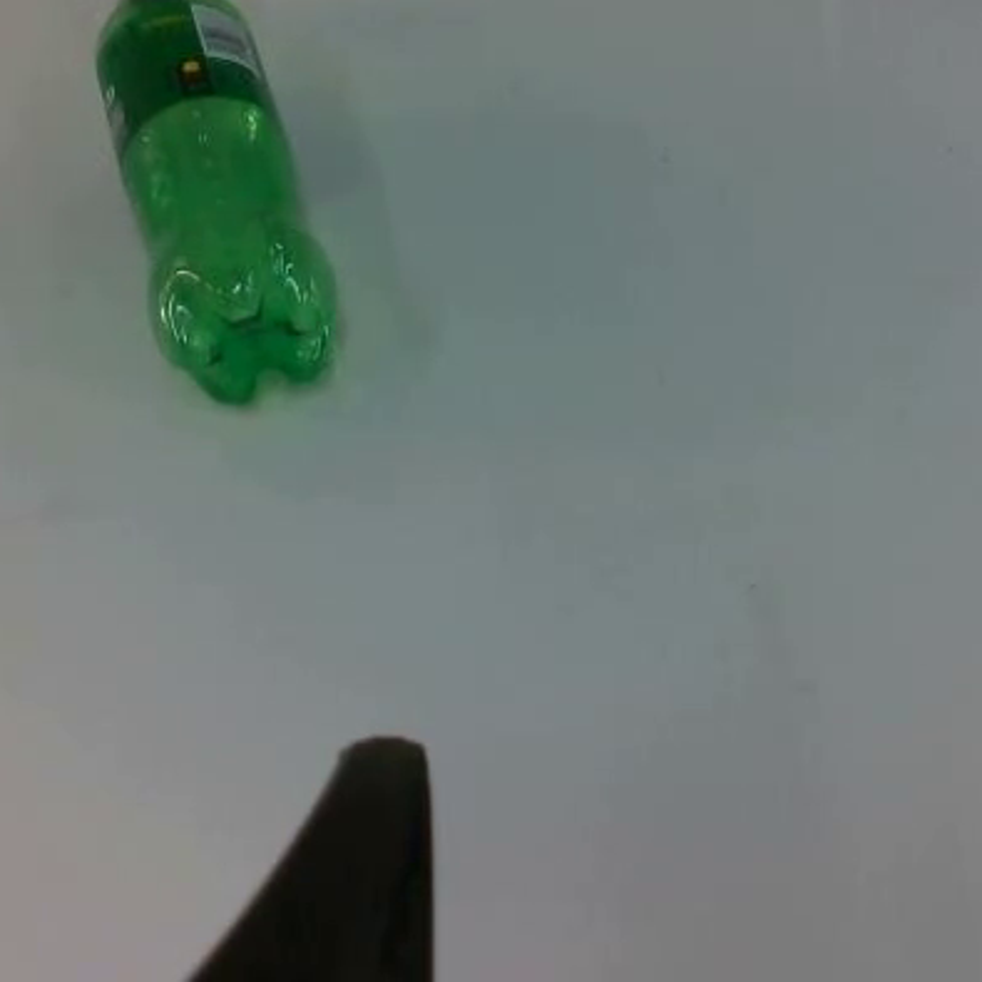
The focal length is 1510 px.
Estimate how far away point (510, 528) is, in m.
0.479
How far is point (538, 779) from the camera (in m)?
0.424
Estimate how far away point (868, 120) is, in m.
0.598
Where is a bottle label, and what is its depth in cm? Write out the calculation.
Pixel: (180, 50)
Endpoints: (103, 89), (252, 47)
Span in the image = sqrt((252 - 103)^2 + (89 - 47)^2) = 155 px
Actual span ≈ 5.5 cm
Distance = focal length * actual span / span in the image = 1510 * 5.5 / 155 = 53.6 cm
